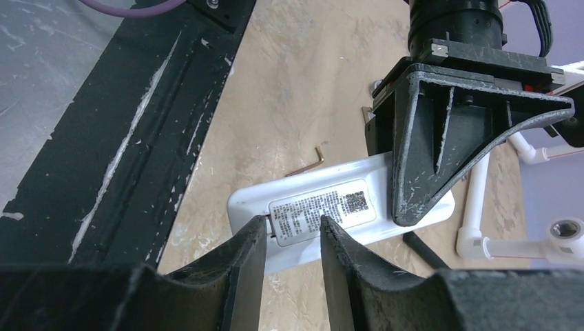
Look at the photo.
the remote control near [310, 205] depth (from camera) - 6.3 in
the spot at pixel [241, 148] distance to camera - 12.5 in
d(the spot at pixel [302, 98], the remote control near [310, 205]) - 9.7 in
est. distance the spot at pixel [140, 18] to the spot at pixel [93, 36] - 1.9 in
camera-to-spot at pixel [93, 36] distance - 10.3 in
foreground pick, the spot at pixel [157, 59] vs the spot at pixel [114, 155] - the spot at pixel [114, 155]
